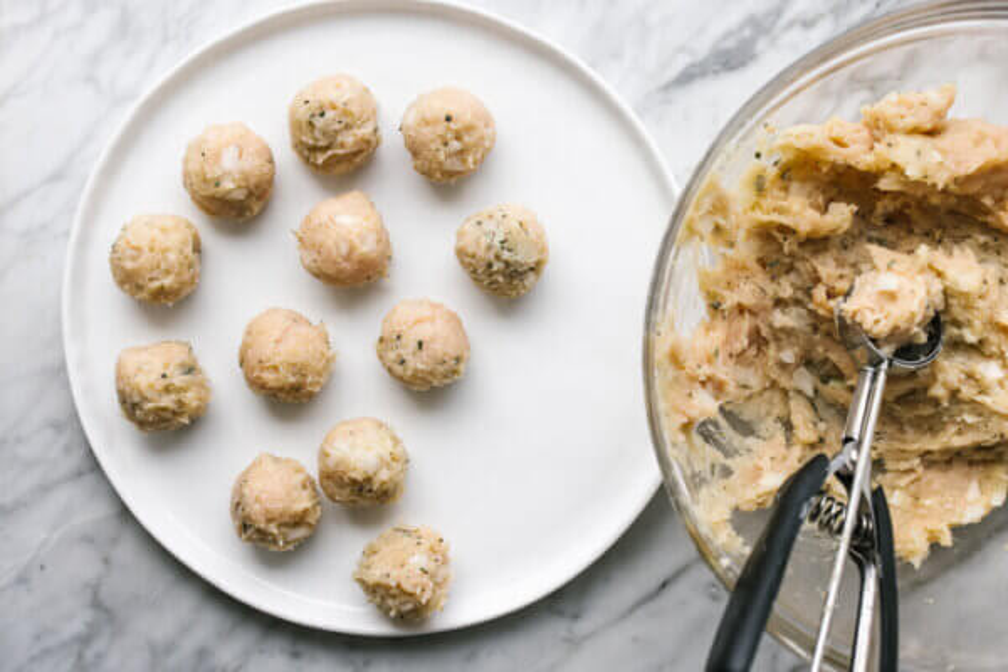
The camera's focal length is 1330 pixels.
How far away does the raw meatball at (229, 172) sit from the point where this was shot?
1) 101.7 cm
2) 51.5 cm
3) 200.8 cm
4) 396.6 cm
2
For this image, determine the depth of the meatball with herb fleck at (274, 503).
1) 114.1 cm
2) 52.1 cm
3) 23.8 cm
2
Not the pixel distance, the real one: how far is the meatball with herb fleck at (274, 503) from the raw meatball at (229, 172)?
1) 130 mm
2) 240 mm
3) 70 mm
1
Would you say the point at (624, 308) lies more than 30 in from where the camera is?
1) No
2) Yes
1
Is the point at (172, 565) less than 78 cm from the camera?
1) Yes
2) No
1
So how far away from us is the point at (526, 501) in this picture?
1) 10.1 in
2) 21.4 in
2
